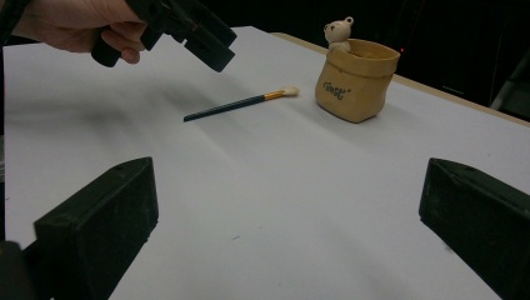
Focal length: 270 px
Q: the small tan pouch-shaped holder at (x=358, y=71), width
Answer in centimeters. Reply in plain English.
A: The small tan pouch-shaped holder at (x=358, y=71) is roughly 7.3 centimeters across.
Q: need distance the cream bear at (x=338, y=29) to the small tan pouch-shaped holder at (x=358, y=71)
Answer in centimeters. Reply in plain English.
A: The distance separating the cream bear at (x=338, y=29) and the small tan pouch-shaped holder at (x=358, y=71) is roughly 5.2 centimeters.
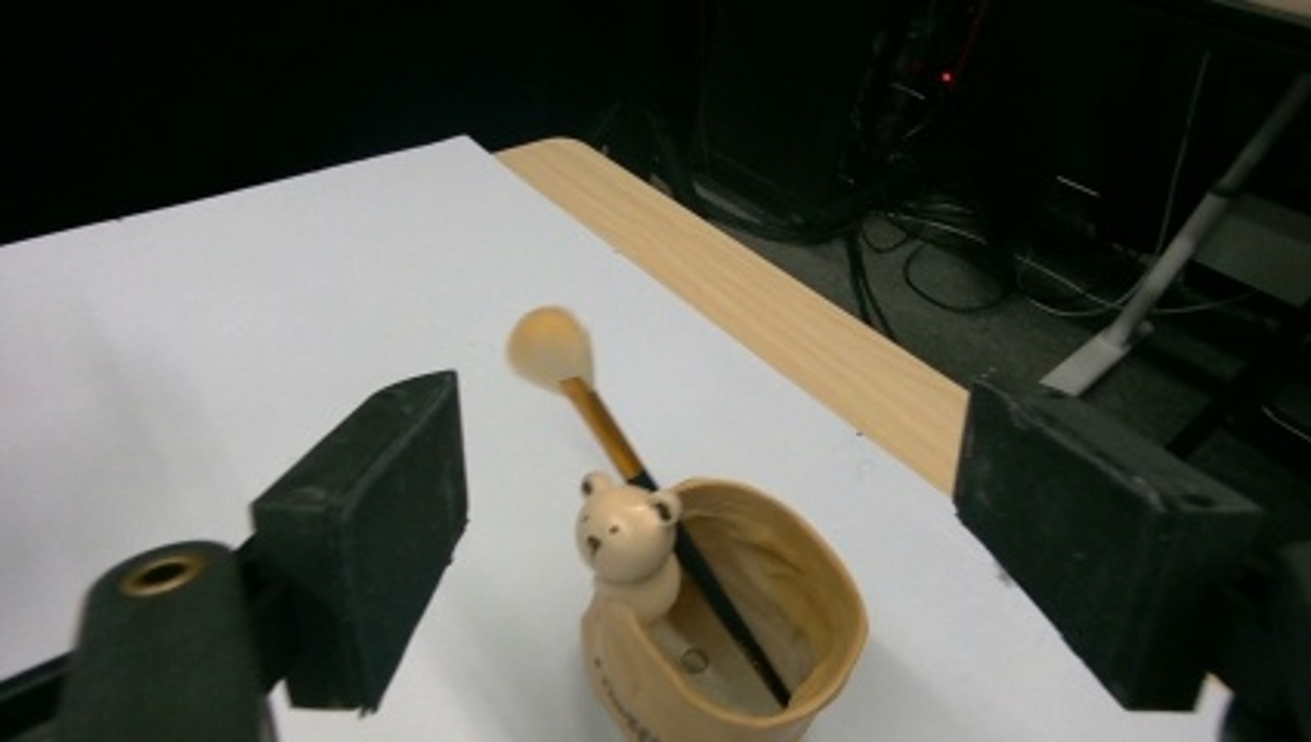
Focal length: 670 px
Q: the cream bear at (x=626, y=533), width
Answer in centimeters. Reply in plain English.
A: The cream bear at (x=626, y=533) is roughly 2.5 centimeters across.
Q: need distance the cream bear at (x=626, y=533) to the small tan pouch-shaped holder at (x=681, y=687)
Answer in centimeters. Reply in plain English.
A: The distance separating the cream bear at (x=626, y=533) and the small tan pouch-shaped holder at (x=681, y=687) is roughly 4.2 centimeters.
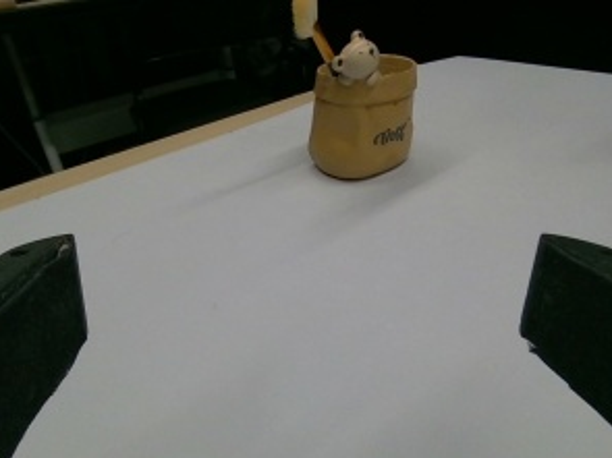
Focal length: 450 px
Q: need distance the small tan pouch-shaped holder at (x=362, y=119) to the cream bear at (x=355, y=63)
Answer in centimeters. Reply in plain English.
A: The distance separating the small tan pouch-shaped holder at (x=362, y=119) and the cream bear at (x=355, y=63) is roughly 4.1 centimeters.
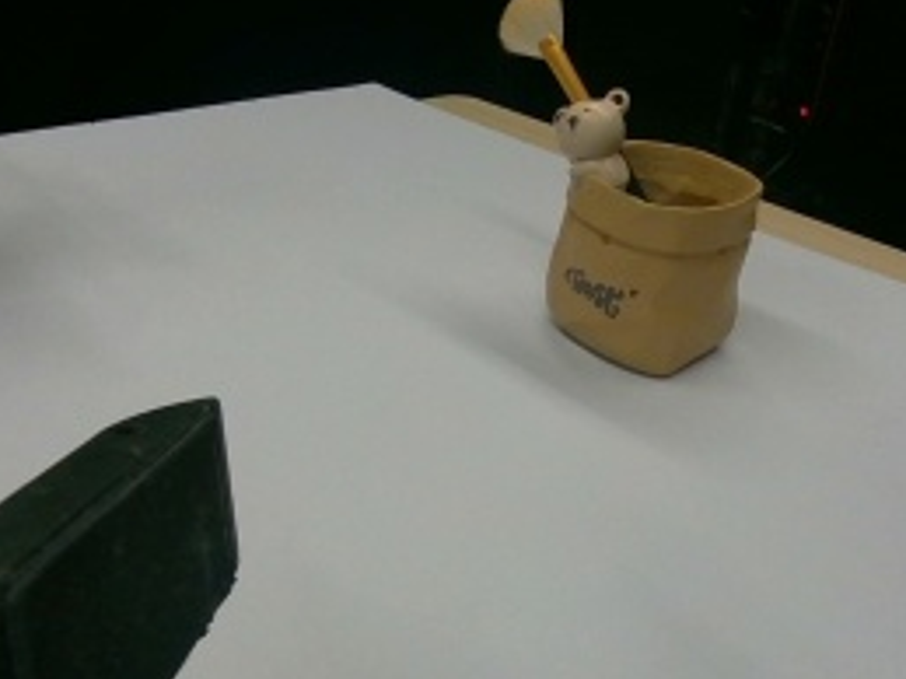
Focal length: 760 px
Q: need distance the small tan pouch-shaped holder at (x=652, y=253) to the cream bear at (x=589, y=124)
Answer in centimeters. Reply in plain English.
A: The distance separating the small tan pouch-shaped holder at (x=652, y=253) and the cream bear at (x=589, y=124) is roughly 5.6 centimeters.
